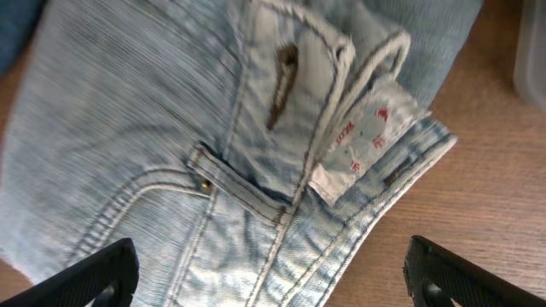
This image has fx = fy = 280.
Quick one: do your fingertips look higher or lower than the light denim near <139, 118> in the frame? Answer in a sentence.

In the frame, the fingertips appear lower than the light denim near <139, 118>.

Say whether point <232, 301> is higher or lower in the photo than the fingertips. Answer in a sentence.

Point <232, 301> is lower in the photo.

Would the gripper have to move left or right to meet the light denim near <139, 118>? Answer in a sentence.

To line up with the light denim near <139, 118>, the gripper must shift left.

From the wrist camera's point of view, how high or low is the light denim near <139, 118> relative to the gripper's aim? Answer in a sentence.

To line the gripper up with the light denim near <139, 118> in its own frame, it must move 3.0 cm up.

